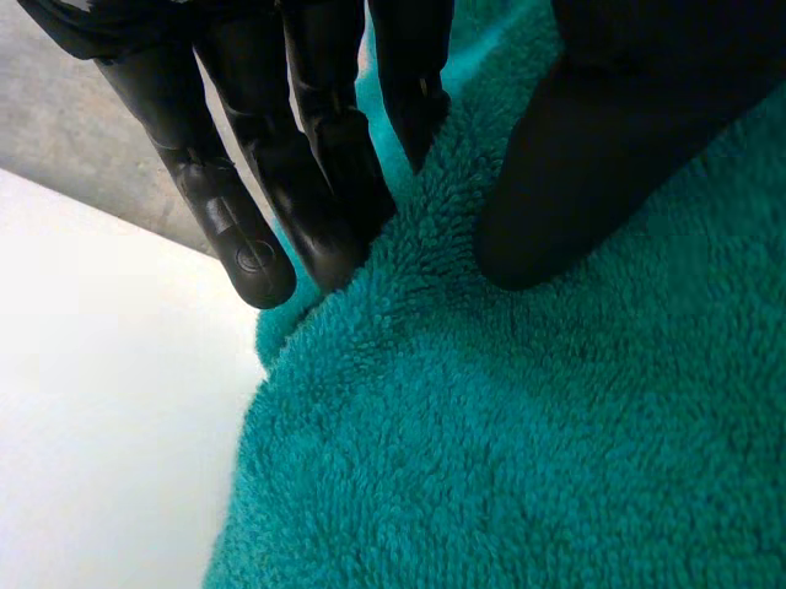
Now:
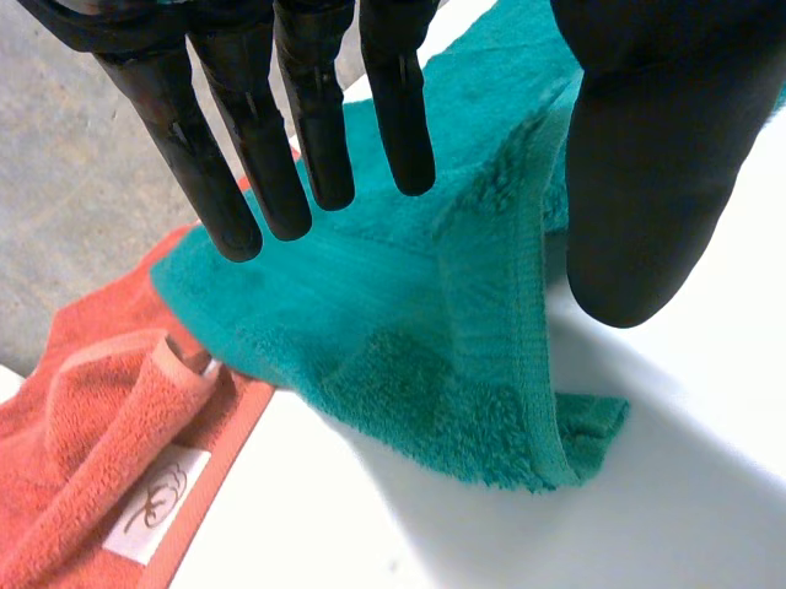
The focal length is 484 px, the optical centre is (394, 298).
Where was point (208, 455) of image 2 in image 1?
out of view
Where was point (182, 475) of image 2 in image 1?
out of view
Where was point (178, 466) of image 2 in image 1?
out of view
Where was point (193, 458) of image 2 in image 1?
out of view
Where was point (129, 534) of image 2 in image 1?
out of view
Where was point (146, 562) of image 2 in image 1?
out of view
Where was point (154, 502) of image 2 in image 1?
out of view
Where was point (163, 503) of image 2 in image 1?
out of view
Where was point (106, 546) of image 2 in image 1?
out of view
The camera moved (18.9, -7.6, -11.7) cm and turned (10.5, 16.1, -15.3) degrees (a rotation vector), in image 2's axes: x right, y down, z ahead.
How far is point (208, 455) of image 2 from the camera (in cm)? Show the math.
Same point in image 1: out of view, so can't triangulate
Depth by eye ~ 22.4 cm
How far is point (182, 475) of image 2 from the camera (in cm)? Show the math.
Same point in image 1: out of view, so can't triangulate
Depth by eye ~ 22.1 cm
